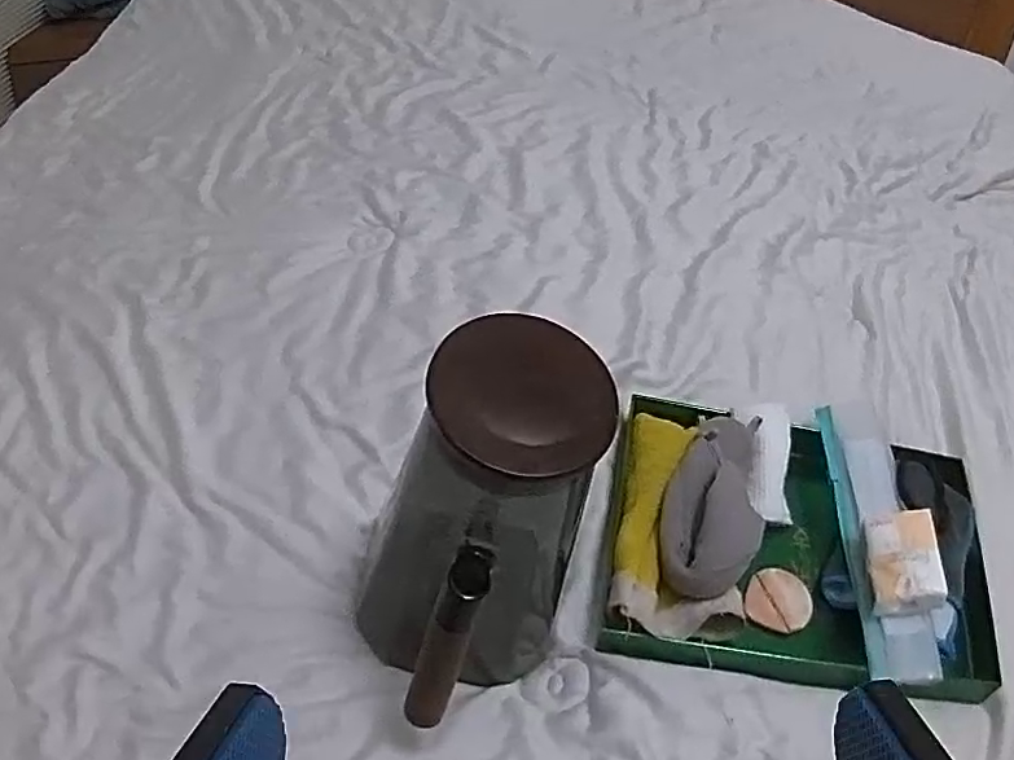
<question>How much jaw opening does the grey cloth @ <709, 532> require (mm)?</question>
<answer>It's about 74 mm across.</answer>
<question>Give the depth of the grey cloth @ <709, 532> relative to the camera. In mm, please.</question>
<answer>Close to 575 mm.</answer>
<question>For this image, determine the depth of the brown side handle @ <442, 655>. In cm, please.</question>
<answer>It's 41.8 cm away.</answer>
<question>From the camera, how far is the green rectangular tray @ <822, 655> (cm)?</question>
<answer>It's about 56.7 cm away.</answer>
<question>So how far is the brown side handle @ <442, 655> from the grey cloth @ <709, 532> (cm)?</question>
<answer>Estimated: 23.8 cm.</answer>
